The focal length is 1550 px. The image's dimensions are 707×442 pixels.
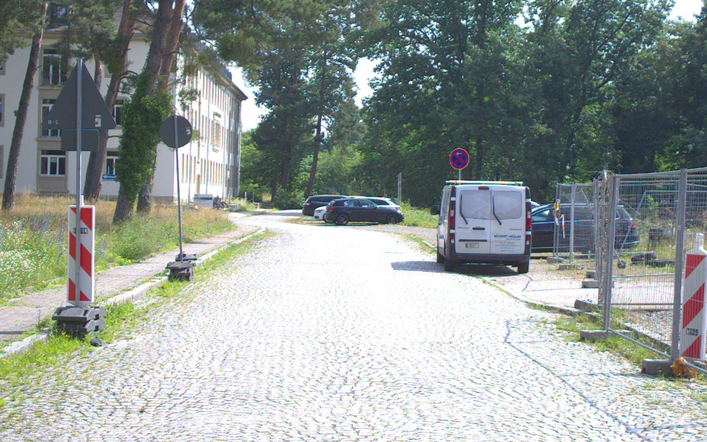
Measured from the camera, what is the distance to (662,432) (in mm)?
10555

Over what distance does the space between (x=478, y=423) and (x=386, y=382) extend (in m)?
2.22

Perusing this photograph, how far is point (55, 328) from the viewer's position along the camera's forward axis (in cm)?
1639

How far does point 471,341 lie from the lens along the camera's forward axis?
16878 mm

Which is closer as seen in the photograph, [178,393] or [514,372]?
[178,393]

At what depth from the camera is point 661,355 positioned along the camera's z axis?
16162mm

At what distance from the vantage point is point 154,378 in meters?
12.9

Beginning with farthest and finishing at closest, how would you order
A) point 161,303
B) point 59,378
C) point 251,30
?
point 251,30 > point 161,303 > point 59,378

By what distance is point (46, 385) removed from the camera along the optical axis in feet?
40.4

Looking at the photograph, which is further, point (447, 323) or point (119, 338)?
point (447, 323)

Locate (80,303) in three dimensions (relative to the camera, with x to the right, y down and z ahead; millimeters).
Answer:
(-3506, 1059, 19890)

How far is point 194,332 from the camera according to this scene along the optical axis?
1739 centimetres

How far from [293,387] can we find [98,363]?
2547 millimetres

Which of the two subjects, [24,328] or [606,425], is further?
[24,328]

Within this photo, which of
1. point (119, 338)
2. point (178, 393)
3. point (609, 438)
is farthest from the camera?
point (119, 338)

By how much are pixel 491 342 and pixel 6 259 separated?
25.6 ft

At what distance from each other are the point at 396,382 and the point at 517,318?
812 cm

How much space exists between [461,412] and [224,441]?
2315 millimetres

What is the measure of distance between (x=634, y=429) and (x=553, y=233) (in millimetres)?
31023

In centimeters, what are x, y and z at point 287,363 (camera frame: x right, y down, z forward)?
(-61, 130, 1414)

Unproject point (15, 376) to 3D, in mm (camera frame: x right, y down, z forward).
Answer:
(-2847, 1301, 13037)

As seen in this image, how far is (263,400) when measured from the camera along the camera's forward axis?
11.8 metres

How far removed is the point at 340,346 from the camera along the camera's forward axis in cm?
1581
